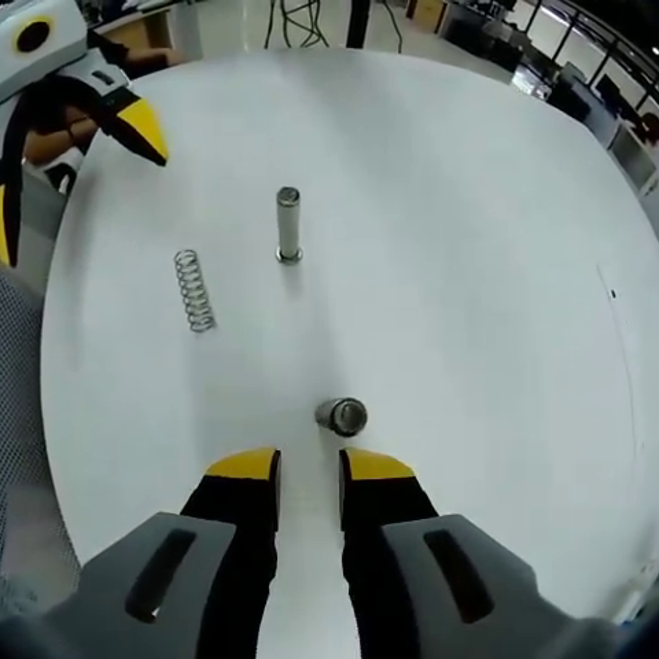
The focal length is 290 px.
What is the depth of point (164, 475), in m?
0.14
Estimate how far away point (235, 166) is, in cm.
21.0
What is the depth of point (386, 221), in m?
0.20
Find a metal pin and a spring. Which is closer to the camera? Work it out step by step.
Metal pin: at (341, 415), depth ~ 10.0 cm
Spring: at (192, 287), depth ~ 17.5 cm
Comparison: 10.0 < 17.5
Closer to the camera: metal pin
